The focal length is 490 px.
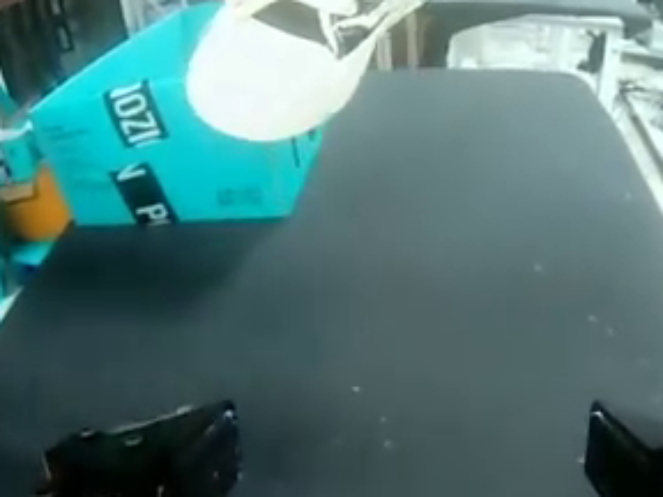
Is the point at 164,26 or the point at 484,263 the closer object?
the point at 484,263

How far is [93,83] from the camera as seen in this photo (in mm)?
527

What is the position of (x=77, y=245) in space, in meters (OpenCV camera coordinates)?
(-0.276, -0.001, 0.476)

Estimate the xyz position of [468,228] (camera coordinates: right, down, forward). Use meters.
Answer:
(0.120, -0.017, 0.417)

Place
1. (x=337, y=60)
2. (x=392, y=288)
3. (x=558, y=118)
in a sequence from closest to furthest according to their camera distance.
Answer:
1. (x=337, y=60)
2. (x=392, y=288)
3. (x=558, y=118)

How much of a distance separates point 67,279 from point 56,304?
3.4 cm

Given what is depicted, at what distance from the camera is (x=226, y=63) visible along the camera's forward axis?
9.50 inches

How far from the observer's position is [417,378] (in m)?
0.31

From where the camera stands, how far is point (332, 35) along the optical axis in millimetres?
253

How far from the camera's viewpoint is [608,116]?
0.56 meters

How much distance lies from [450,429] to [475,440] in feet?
0.06

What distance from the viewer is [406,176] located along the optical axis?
492 millimetres

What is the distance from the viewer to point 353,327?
0.35 metres

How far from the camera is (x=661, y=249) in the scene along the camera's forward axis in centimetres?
36.4

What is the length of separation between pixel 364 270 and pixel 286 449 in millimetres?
164

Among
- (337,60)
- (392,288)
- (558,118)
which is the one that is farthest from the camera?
(558,118)

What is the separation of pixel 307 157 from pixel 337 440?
1.031 feet

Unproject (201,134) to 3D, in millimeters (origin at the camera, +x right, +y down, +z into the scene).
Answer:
(-116, -98, 412)

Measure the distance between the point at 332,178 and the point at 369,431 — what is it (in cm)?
28.6

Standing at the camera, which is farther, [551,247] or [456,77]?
[456,77]

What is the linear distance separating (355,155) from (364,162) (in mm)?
18

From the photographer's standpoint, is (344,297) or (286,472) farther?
(344,297)

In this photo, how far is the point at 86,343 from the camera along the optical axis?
0.37 m
